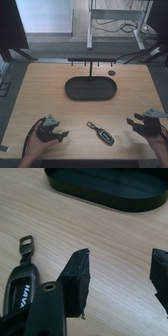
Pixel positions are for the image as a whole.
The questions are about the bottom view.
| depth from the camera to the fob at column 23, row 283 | 0.204 m |
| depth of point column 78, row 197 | 0.325 m |
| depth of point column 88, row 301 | 0.190 m |
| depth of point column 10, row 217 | 0.320 m |
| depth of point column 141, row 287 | 0.186 m |
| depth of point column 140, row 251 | 0.219 m |
